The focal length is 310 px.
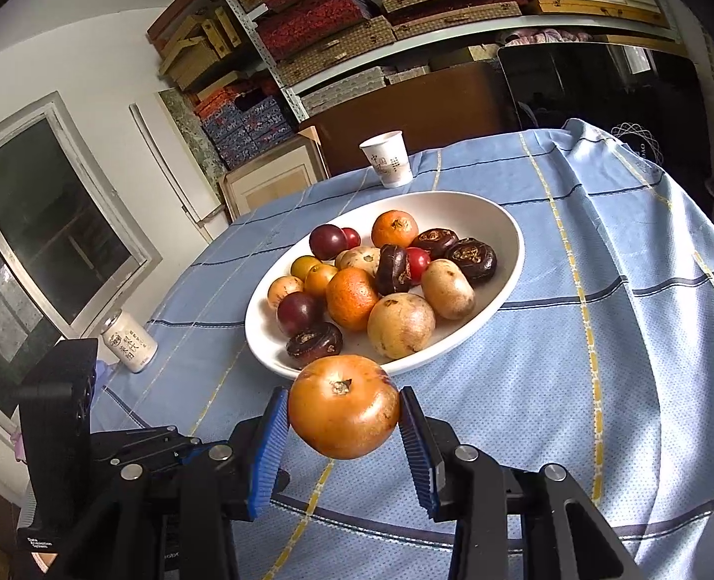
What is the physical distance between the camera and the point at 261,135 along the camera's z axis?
56.65 inches

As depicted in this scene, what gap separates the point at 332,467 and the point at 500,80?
1.291 m

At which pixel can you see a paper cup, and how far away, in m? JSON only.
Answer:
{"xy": [388, 158], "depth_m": 0.454}

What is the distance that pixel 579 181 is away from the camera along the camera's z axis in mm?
270

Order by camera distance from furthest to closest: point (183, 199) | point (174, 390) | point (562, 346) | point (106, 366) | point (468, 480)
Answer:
point (183, 199)
point (106, 366)
point (174, 390)
point (562, 346)
point (468, 480)

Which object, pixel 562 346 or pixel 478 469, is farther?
pixel 562 346

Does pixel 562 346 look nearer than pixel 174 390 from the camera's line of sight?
Yes

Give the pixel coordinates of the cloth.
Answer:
[619,356]

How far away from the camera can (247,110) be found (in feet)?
4.571

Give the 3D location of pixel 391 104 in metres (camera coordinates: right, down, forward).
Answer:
(0.148, -0.770, 1.106)

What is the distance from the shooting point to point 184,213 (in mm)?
1408

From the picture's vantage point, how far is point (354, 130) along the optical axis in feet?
4.016

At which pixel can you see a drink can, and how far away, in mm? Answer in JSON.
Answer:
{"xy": [129, 343], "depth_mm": 357}

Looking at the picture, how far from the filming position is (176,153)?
4.397 ft

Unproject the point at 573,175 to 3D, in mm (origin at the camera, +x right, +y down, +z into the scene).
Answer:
(262, -145, 289)

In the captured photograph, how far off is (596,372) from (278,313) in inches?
9.50

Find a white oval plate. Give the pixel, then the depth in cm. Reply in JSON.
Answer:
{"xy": [508, 235], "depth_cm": 22.8}

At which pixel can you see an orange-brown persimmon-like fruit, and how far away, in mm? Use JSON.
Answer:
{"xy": [343, 406], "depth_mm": 105}

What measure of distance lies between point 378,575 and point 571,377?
155 millimetres

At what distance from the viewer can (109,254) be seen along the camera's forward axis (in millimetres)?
1129

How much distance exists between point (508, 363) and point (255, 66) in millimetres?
1954

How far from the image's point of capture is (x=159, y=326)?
18.29 inches
